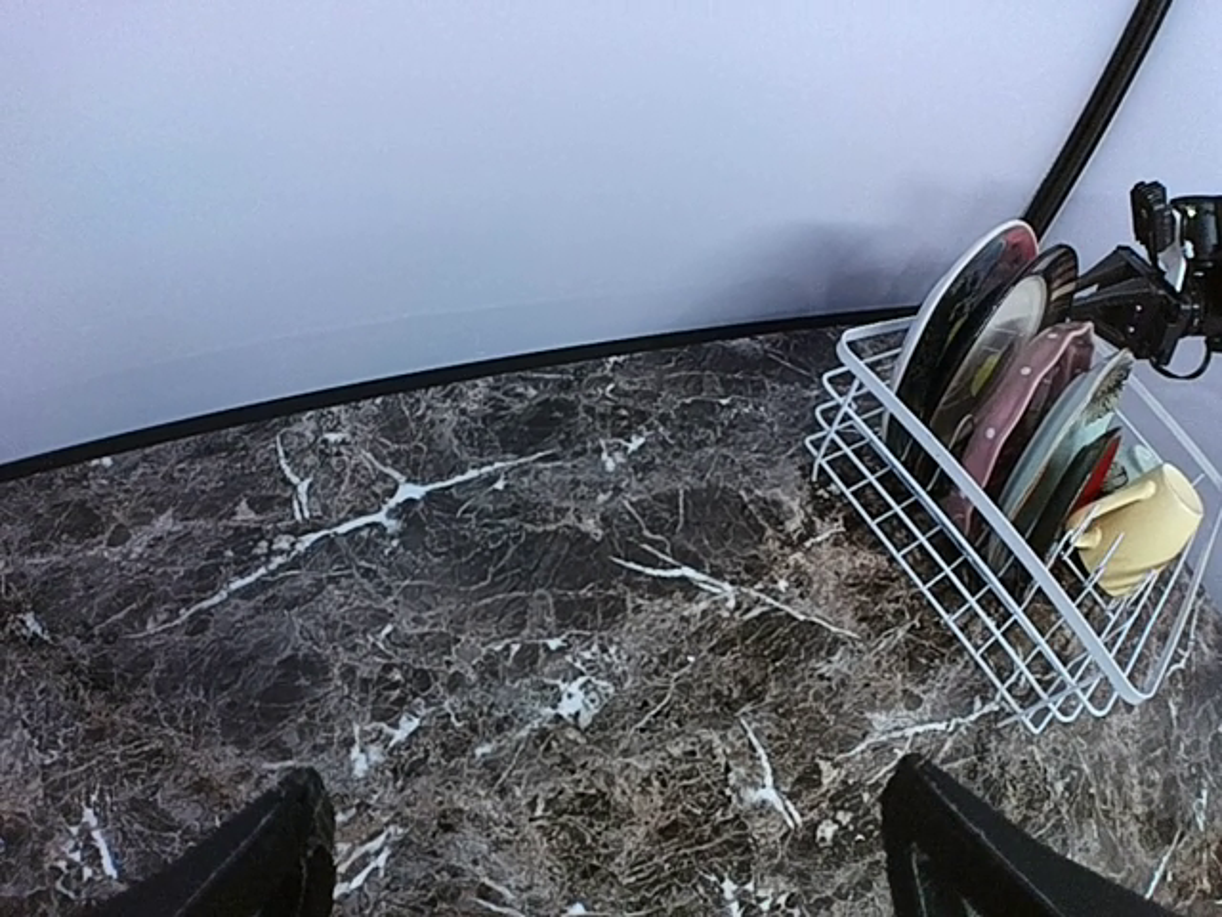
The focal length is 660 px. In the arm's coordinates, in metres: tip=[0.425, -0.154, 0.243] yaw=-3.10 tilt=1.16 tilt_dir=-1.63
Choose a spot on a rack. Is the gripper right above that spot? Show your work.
Rack: at (1100, 658)
Where the gripper would land: (498, 897)
Gap right in the image ≈ 0.310 m
Gap up in the image ≈ 0.083 m
Image right, in the arm's axes = (cos(yaw), sin(yaw)) = (cos(-3.10), sin(-3.10)) = (-0.999, -0.042)
Image up, in the arm's axes = (-sin(yaw), cos(yaw)) = (0.042, -0.999)
Move = gap right × image right + gap up × image up = 0.310 × (-0.999, -0.042) + 0.083 × (0.042, -0.999) = (-0.306, -0.096) m
Goal = tip + move = (0.425, -0.154) + (-0.306, -0.096) = (0.119, -0.250) m
Distance to move = √((-0.306)² + (-0.096)²) = 0.321 m
Lined up (within 0.02 m)? 0.321 ≥ 0.02, so no
